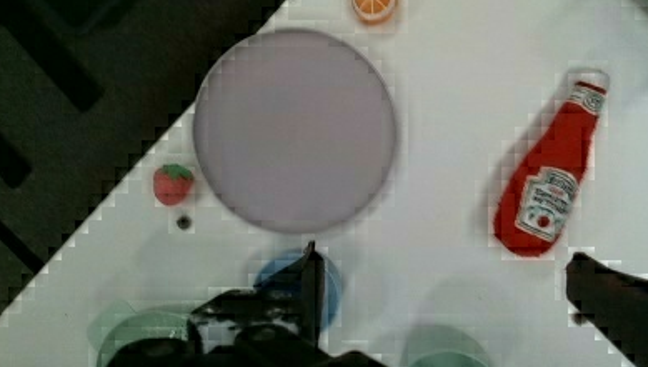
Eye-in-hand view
Checking: how far is the surface at [257, 327] from the surface at [627, 291]? 0.098 meters.
Checking: how far is the surface at [610, 356] from the surface at [302, 292]? 0.528 meters.
Checking: how far is the surface at [327, 186] from the surface at [107, 352]? 0.285 meters.
Who's closer to the camera, the surface at [284, 324] or the surface at [327, 186]? The surface at [284, 324].
